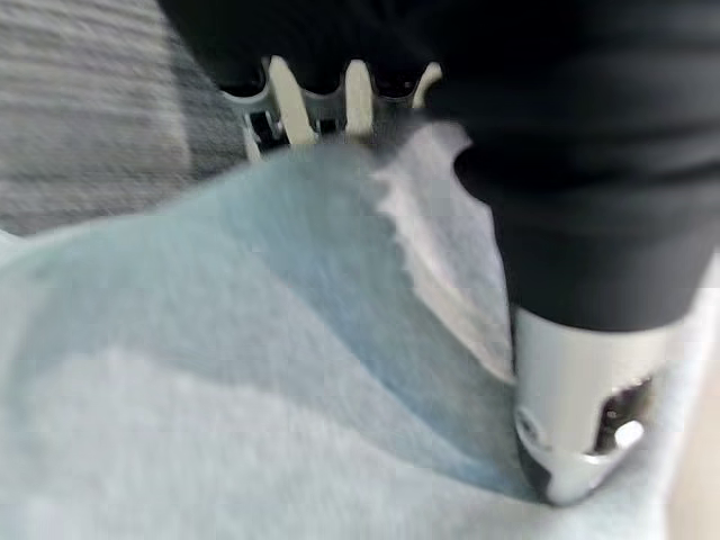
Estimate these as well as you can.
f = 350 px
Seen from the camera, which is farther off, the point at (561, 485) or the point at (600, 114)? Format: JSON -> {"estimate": "point at (561, 485)"}
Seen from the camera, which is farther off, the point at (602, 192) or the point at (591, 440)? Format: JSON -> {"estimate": "point at (591, 440)"}
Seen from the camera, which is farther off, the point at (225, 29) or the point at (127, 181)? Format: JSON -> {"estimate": "point at (127, 181)"}
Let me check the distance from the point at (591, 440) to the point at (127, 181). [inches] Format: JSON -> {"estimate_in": 20.4}
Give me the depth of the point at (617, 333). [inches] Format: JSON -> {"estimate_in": 2.4}
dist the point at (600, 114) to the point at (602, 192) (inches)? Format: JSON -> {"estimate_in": 0.4}
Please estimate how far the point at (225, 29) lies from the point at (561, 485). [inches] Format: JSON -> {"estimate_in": 5.1}
